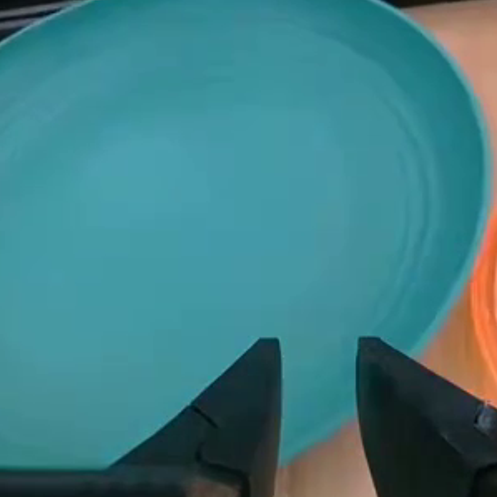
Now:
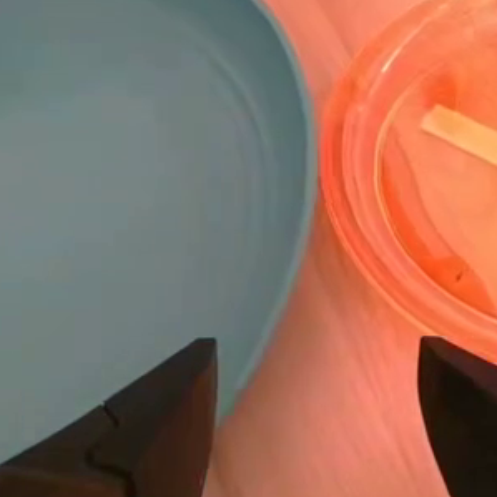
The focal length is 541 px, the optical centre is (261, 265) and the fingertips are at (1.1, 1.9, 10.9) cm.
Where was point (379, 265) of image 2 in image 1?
out of view
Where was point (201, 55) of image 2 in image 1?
[400, 119]
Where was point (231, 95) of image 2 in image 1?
[415, 162]
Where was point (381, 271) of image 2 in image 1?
out of view
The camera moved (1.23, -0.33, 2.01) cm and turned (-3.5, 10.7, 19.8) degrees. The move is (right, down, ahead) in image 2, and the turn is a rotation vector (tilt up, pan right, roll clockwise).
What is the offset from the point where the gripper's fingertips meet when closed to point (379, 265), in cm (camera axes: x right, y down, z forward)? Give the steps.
In image 1: out of view, so can't triangulate
Depth ≈ 16.3 cm
Right of the camera = (x − centre x) × depth ÷ focal length = (379 − 261) × 16.3 ÷ 541 = 3.6 cm
Down from the camera = (y − centre y) × depth ÷ focal length = (265 − 265) × 16.3 ÷ 541 = 0.0 cm
Offset = (right, down, depth) − fingertips = (3.6, 0.0, 16.3) − (1.1, 1.9, 10.9) = (2.5, -1.9, 5.4) cm
If I closed now, would that point be between the fingertips? no
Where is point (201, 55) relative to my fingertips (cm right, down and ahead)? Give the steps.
In image 1: (400, 119)
Lens distortion: small
Corrected for the turn = (400, 119) rotated by (3.5, -10.7, -19.8) degrees = (237, 65)
Disparity in x = 237 − 201 = 36 px
Pixels from centre = 237 − 261 = -24 px
Depth = (focal length × move right − pixels from centre × move ahead) ÷ disparity = (541 × 1.23 − (-24) × 2.01) ÷ 36 = (665.43 − (-48.24)) ÷ 36 = 713.67 ÷ 36 = 19.8 cm
Right of the camera = (x − centre x) × depth ÷ focal length = (201 − 261) × 19.8 ÷ 541 = -2.2 cm
Down from the camera = (y − centre y) × depth ÷ focal length = (55 − 265) × 19.8 ÷ 541 = -7.7 cm
Offset = (right, down, depth) − fingertips = (-2.2, -7.7, 19.8) − (1.1, 1.9, 10.9) = (-3.3, -9.6, 8.9) cm
If I closed now, would that point be between the fingertips? no
